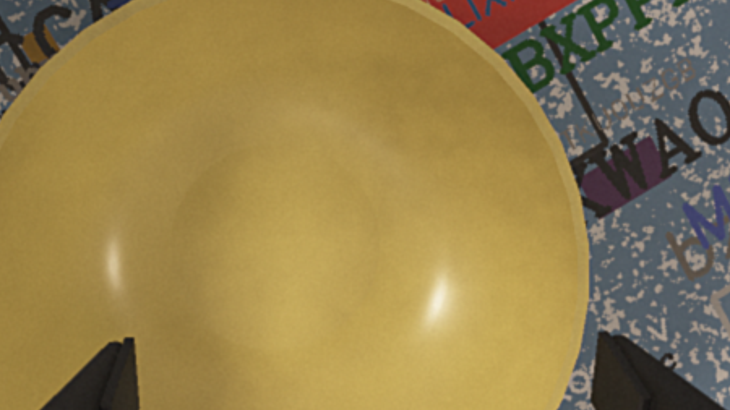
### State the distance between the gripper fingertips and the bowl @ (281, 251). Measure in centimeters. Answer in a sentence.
The gap is 12.0 cm.

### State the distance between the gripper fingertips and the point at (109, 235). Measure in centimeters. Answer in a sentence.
The gap is 12.7 cm.

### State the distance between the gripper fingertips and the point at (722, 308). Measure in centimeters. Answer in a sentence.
The gap is 18.5 cm.

